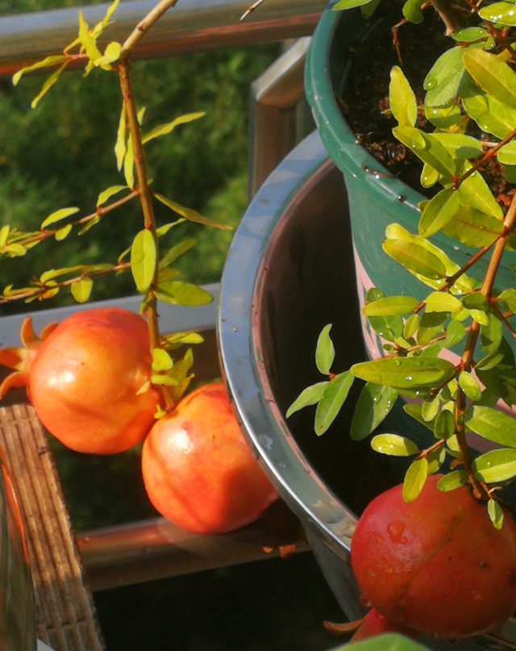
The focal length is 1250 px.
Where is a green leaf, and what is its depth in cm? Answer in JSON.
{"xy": [405, 371], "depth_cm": 45.1}
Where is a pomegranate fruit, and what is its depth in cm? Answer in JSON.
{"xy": [203, 465], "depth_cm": 62.7}
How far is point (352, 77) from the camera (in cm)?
58.2
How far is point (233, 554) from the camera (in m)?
0.661
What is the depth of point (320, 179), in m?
0.646
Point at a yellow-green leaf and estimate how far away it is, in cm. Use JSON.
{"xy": [143, 260], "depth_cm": 57.3}
